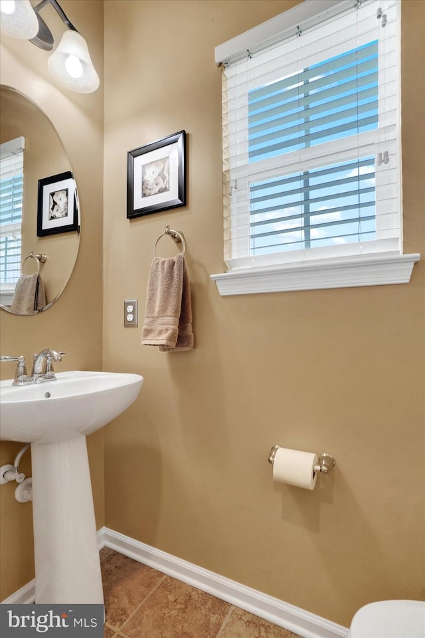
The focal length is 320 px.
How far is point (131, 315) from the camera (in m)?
1.538
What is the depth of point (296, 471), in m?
1.032
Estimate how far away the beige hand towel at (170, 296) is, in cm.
128.9
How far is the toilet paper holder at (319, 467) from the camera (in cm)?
106.3
